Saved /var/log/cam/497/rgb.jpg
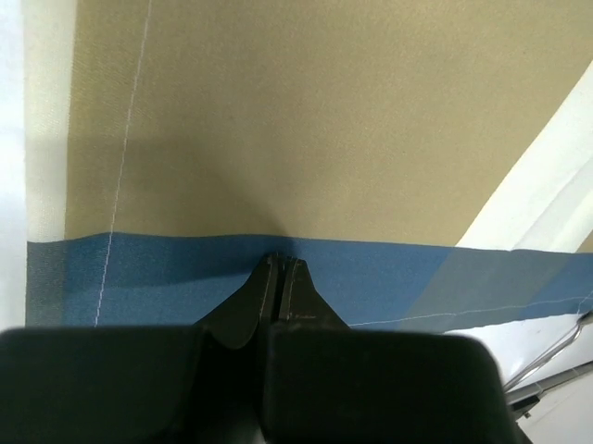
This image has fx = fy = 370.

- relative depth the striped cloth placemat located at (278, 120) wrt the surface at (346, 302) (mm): -78
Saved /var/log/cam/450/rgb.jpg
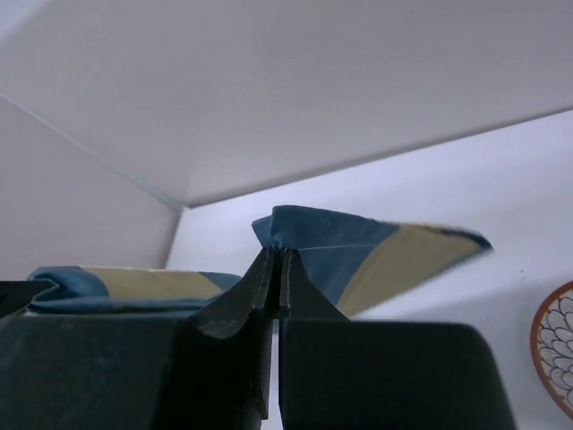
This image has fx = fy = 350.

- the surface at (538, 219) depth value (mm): 541
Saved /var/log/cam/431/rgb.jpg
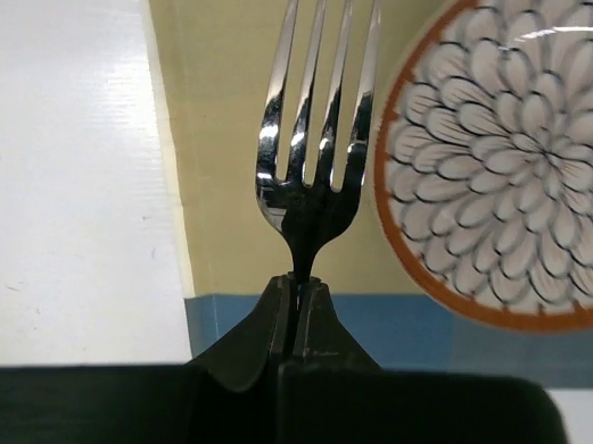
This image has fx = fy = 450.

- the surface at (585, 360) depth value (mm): 301
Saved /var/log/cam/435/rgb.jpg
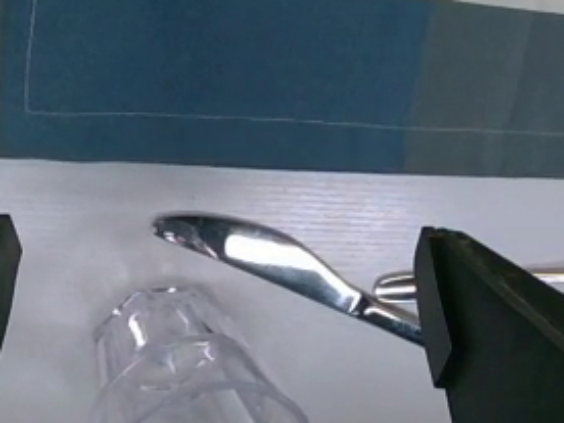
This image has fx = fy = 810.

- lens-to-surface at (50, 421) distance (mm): 368
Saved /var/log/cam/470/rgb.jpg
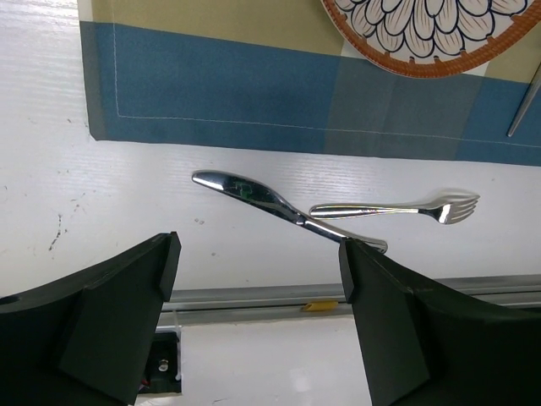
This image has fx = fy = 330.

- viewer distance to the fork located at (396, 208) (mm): 345
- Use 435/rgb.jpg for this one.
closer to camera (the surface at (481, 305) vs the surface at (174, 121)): surface at (481, 305)
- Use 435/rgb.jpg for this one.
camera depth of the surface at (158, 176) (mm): 337
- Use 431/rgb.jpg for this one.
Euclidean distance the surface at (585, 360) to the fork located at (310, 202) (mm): 284
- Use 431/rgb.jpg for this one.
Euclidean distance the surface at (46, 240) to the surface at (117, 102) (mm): 114
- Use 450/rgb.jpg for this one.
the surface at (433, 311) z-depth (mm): 547
